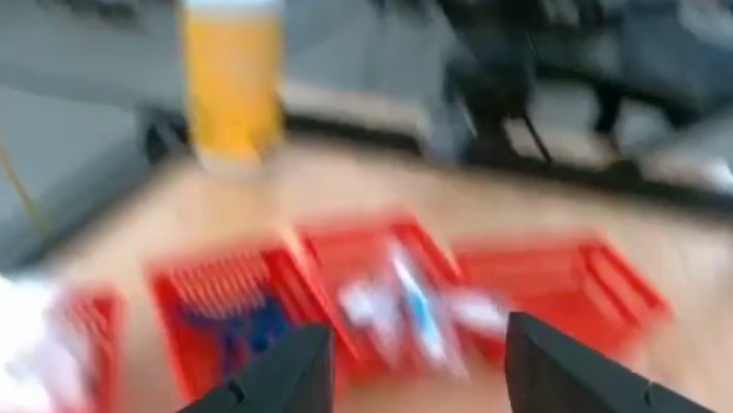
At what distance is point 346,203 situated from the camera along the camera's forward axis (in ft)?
2.077

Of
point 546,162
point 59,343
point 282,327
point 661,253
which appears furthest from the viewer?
point 546,162

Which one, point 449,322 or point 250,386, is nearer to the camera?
point 250,386

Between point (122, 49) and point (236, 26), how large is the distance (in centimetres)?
351.2

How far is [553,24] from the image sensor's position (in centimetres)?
45.0

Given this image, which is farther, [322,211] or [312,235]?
[322,211]

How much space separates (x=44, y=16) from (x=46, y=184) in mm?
2581

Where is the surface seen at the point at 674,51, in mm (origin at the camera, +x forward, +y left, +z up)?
(915, -513, 257)

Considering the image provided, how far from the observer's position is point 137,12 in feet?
14.305

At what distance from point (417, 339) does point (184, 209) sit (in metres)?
0.343

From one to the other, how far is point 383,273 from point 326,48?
356.1 centimetres

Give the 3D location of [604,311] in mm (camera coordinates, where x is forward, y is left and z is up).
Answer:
(491, -216, -96)

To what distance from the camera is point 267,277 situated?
0.464 m

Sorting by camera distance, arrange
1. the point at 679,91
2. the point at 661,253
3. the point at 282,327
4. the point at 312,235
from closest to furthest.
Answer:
1. the point at 282,327
2. the point at 312,235
3. the point at 661,253
4. the point at 679,91

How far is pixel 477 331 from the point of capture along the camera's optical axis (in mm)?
411

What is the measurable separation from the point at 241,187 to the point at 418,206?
20.9 centimetres

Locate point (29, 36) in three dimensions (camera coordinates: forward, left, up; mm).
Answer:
(3740, 2290, 1152)

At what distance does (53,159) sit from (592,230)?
7.922 feet

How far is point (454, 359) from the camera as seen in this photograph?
0.418 meters

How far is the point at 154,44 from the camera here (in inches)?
149.70

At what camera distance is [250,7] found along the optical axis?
0.579 m

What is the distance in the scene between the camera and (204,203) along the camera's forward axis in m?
0.609

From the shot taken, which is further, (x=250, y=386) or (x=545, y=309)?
(x=545, y=309)
